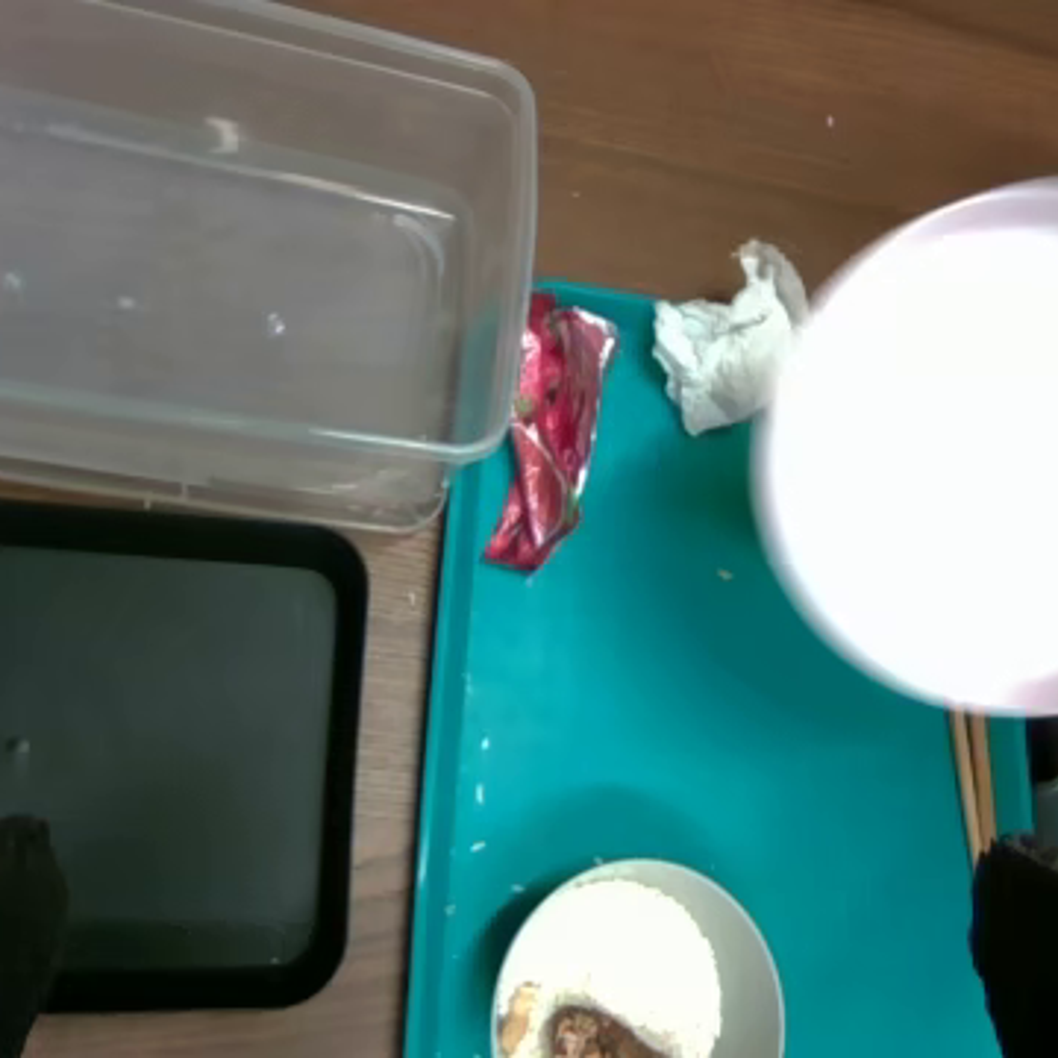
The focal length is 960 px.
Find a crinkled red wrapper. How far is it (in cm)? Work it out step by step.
Pixel: (568, 342)
Edge pixels: (528, 571), (575, 308)
Apparent span = √((575 - 528)² + (571 - 308)²) = 267 px
Real span ≈ 13.1 cm
Distance = focal length · real span / apparent span = 960 · 13.1 / 267 = 47.1 cm
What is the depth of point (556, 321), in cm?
46.7
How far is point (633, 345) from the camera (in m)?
0.499
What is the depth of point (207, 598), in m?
0.415
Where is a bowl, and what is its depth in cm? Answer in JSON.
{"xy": [745, 965], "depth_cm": 39.9}
